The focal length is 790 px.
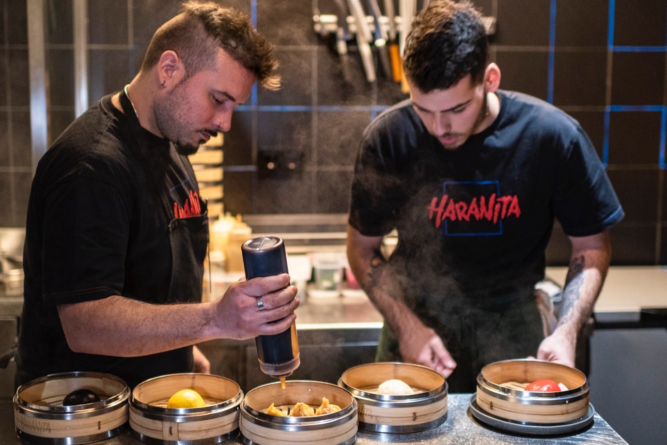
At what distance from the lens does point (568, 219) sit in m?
2.49

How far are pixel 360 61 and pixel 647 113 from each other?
138 centimetres

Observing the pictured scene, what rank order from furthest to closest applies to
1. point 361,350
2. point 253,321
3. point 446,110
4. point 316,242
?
point 316,242 → point 361,350 → point 446,110 → point 253,321

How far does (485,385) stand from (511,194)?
2.90 feet

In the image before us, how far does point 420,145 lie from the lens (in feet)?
8.16

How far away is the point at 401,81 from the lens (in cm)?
353

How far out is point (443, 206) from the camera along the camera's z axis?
2454mm

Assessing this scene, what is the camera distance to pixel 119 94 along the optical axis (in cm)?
191

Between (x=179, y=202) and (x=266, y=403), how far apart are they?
59cm

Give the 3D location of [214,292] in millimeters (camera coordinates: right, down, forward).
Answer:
(-476, 281, 3151)

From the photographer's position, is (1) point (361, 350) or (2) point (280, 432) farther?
(1) point (361, 350)

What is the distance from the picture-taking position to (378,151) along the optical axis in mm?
2534

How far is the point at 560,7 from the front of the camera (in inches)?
143

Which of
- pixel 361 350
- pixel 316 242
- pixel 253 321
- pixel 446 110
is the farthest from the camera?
pixel 316 242

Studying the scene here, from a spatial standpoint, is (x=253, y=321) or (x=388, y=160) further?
(x=388, y=160)

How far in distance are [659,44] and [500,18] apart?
0.77m

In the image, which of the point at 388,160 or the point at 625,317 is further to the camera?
the point at 625,317

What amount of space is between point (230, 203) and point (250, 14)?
2.81 feet

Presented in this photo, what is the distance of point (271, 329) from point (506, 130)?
4.17ft

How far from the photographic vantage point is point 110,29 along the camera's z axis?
11.3ft

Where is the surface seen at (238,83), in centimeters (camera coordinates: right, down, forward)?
(-23, -34, 193)

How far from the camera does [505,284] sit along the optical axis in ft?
8.28

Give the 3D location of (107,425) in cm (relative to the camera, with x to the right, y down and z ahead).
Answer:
(-45, 41, 158)
